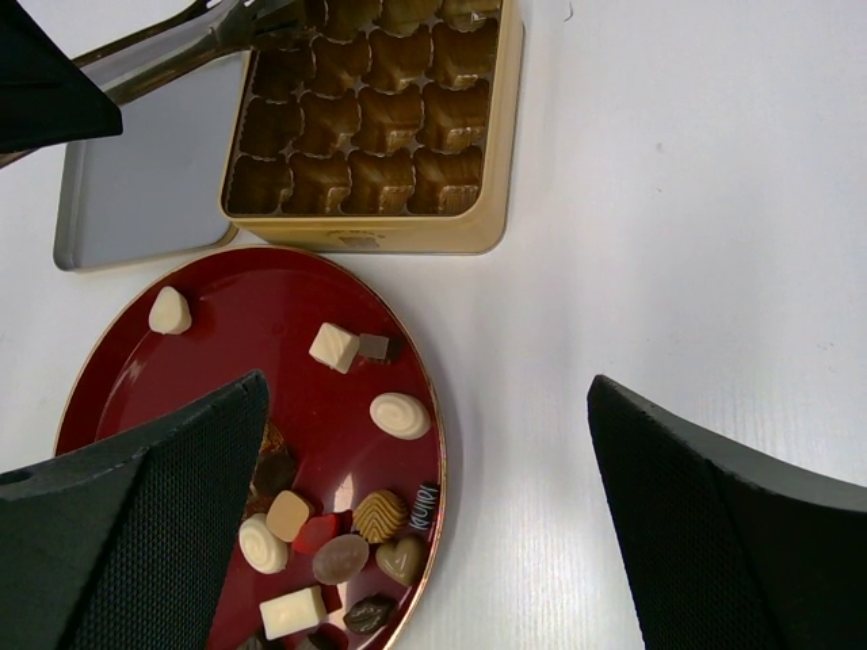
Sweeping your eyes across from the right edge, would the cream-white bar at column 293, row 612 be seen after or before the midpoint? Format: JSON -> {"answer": "after"}
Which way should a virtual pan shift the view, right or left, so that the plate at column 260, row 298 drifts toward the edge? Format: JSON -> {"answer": "right"}
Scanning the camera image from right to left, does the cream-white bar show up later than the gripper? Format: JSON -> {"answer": "yes"}
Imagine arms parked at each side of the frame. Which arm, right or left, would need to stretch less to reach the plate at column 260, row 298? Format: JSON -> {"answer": "left"}
